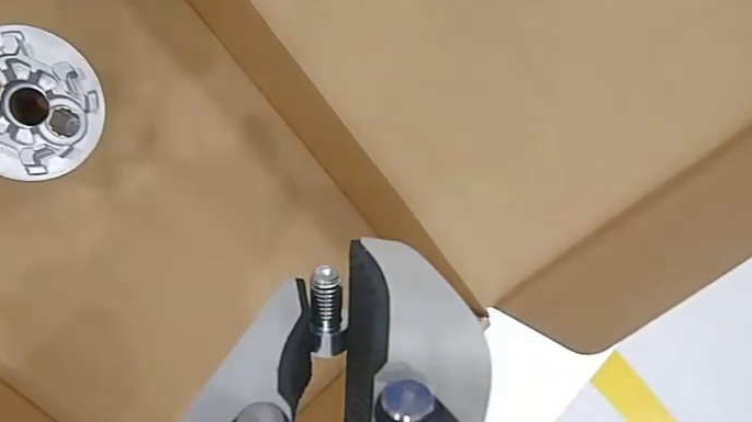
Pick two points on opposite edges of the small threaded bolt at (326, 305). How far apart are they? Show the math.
Real size ≈ 2.0 cm
Edge pixels: (325, 265), (329, 357)
Size in the image = √((329 − 325)² + (357 − 265)²) = 92 px
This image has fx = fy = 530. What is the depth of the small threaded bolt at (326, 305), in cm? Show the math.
Distance from the camera = focal length × real size ÷ size in the image = 530 × 2.0 ÷ 92 = 11.5 cm
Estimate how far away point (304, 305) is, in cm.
11.3
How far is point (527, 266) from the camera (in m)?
0.27
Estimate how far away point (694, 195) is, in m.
0.24
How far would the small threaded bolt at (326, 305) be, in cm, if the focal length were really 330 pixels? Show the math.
Distance from the camera = focal length × real size ÷ size in the image = 330 × 2.0 ÷ 92 = 7.2 cm
